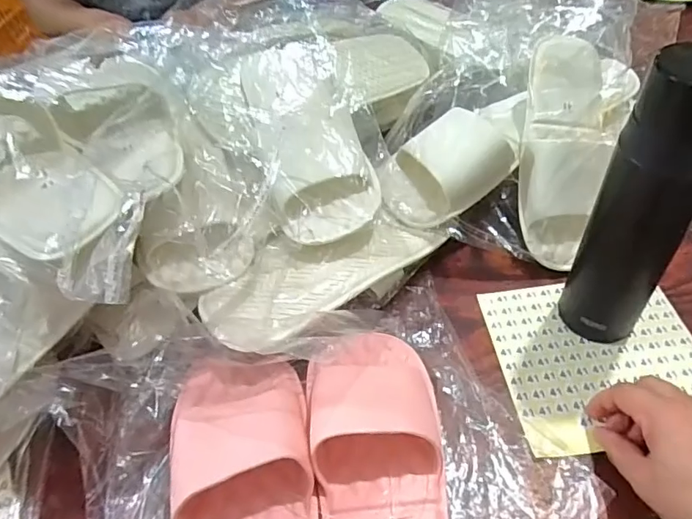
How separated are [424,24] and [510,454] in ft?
1.73

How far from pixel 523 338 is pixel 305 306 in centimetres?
19.3

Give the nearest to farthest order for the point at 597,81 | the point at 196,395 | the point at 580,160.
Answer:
1. the point at 196,395
2. the point at 580,160
3. the point at 597,81

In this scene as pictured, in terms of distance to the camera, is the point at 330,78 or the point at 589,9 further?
the point at 589,9

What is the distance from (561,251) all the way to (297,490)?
1.046ft

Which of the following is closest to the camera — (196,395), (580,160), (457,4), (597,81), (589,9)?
(196,395)

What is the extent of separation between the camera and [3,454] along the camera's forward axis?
39.6 cm

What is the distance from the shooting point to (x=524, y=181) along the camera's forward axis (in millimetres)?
493

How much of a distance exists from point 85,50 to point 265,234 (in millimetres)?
232

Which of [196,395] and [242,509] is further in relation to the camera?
[196,395]

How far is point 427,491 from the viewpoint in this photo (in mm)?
352

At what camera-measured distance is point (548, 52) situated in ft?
1.65

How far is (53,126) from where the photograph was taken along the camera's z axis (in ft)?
1.46

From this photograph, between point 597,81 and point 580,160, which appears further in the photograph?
point 597,81

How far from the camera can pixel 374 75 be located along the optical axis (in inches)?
22.20

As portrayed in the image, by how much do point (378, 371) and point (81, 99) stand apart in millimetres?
405

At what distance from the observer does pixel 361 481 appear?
0.36 meters

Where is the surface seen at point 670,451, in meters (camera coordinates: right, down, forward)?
(0.193, 0.114, 0.294)

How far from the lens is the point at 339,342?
436 millimetres

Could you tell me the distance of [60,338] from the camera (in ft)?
1.31

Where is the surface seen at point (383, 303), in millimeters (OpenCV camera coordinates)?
(35, 40, 464)

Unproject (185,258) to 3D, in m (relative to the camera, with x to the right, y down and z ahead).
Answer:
(-0.138, -0.001, 0.448)

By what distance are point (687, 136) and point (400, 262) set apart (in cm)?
23.8
